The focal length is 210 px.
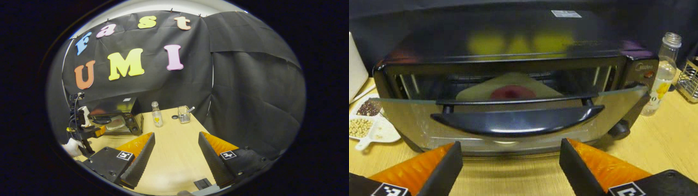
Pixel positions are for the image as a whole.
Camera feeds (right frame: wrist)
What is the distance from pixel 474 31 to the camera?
23.8 cm

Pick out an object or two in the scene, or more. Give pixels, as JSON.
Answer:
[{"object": "black electric oven", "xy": [515, 81]}]

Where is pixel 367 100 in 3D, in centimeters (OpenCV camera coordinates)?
(-32.6, 2.5, 34.2)

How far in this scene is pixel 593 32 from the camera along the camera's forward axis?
0.236 meters

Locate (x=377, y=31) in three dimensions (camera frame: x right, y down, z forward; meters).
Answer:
(-0.382, -0.179, 0.407)

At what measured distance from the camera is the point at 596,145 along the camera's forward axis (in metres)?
0.312

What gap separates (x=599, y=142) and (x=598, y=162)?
0.708 feet

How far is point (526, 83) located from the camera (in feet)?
1.092

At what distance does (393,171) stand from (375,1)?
0.508 metres

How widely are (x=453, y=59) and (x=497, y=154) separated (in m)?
0.170

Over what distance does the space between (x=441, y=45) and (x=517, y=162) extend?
211 mm

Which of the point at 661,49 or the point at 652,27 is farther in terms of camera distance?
the point at 652,27

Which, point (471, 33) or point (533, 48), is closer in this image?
point (533, 48)

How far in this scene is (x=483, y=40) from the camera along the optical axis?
21.3 cm

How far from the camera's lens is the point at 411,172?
10.0cm

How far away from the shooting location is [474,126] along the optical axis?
0.157 meters

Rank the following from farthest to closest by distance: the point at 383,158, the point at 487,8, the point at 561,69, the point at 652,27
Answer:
1. the point at 652,27
2. the point at 487,8
3. the point at 383,158
4. the point at 561,69

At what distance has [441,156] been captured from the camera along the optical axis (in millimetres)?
126
